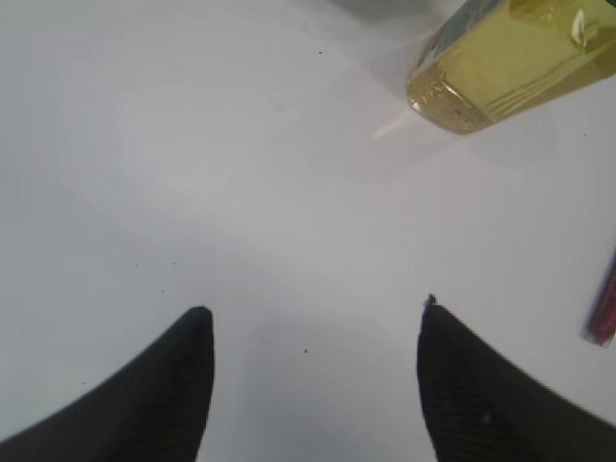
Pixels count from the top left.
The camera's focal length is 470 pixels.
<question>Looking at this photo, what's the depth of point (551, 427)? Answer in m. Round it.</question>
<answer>0.07</answer>
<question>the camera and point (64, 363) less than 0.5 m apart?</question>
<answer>Yes</answer>
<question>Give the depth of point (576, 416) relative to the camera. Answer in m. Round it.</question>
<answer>0.07</answer>
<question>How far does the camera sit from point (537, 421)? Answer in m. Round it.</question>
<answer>0.07</answer>
